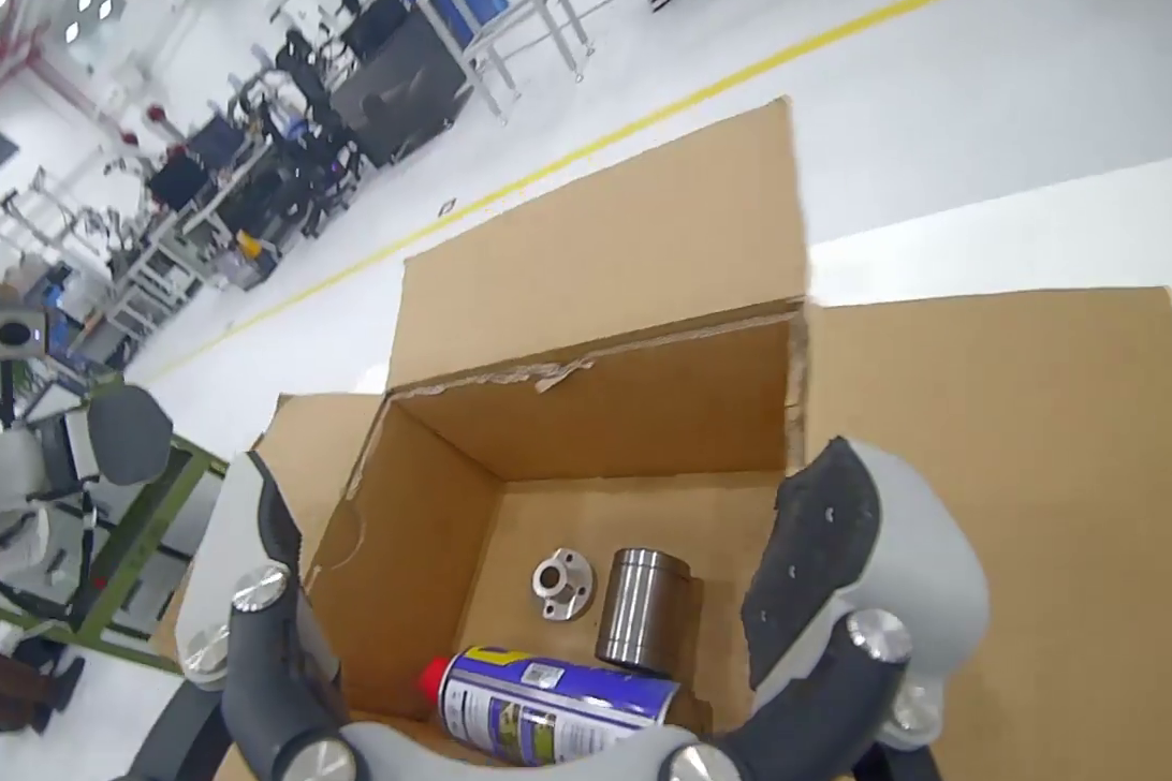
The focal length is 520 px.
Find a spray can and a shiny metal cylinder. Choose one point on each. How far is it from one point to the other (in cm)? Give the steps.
Spray can: pixel (517, 707), depth: about 30.8 cm
Shiny metal cylinder: pixel (646, 604), depth: about 31.7 cm
Offset across the image: about 9.8 cm
Depth offset = 31.7 - 30.8 = 0.9 cm
Straight-line distance = sqrt(offset across the image^2 + depth offset^2) = sqrt(9.8^2 + 0.9^2) = 9.8 cm
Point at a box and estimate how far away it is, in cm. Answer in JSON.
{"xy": [613, 365], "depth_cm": 29.9}
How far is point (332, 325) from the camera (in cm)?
292.0
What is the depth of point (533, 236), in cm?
34.8
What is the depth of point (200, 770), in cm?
7.6
